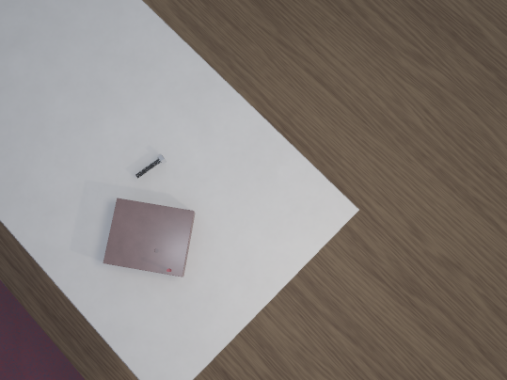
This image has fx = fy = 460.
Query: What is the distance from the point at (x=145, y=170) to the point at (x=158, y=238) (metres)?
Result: 0.139 m
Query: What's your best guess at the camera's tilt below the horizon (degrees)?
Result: 79°
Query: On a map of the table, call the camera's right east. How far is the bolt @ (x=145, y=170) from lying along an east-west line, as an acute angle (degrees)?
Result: 37°
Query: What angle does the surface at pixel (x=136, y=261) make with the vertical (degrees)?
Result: 90°
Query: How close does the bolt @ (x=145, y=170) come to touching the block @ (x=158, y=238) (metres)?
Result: 0.046 m
